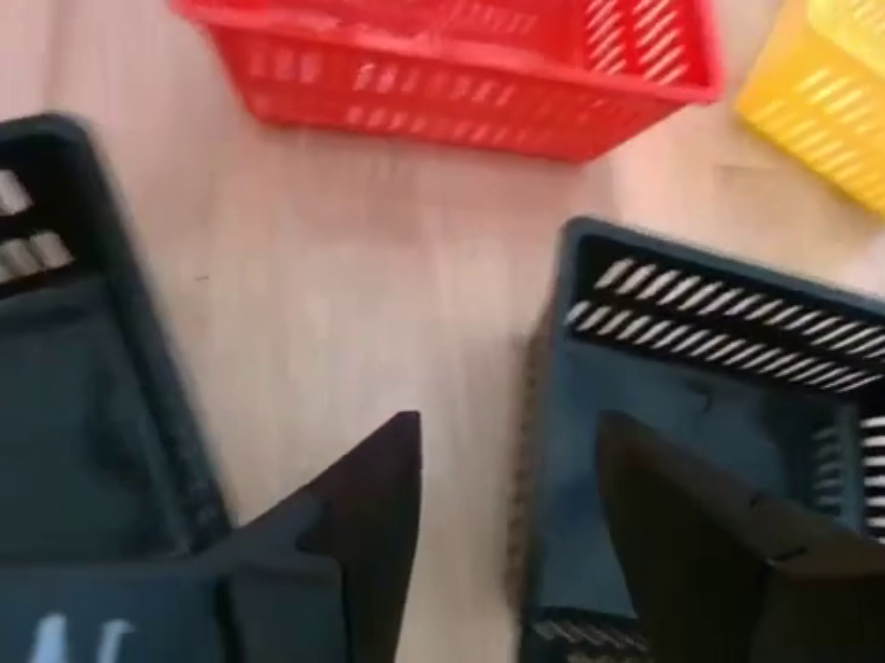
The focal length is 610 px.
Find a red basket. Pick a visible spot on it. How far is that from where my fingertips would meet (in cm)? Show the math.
Where the fingertips would meet: at (507, 436), depth: about 10.9 cm
Red basket: at (528, 73), depth: about 16.1 cm
Ahead = object depth - fingertip depth = 16.1 - 10.9 = 5.2 cm
Right of the fingertips: about 1.1 cm
Down from the fingertips: about -8.8 cm
Total distance = sqrt(ahead^2 + right^2 + down^2) = sqrt(5.2^2 + 1.1^2 + (-8.8)^2) = 10.3 cm
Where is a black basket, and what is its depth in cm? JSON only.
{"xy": [27, 447], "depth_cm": 15.3}
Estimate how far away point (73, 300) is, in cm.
16.4
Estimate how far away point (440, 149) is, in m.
0.208
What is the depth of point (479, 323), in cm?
19.3
